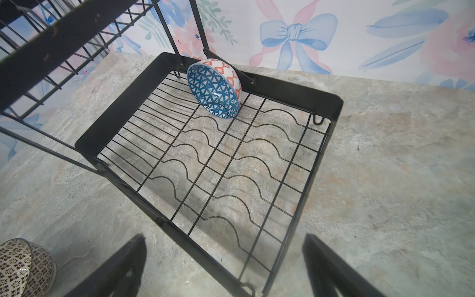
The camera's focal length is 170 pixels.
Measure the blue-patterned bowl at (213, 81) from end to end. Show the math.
True size ~ 11.3 cm
Endpoints: (203, 59), (229, 118)
Size in pixels = sqrt((229 - 203)**2 + (118 - 59)**2) = 64 px
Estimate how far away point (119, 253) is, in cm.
8.2
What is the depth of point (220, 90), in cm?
35.8
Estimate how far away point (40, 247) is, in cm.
27.7
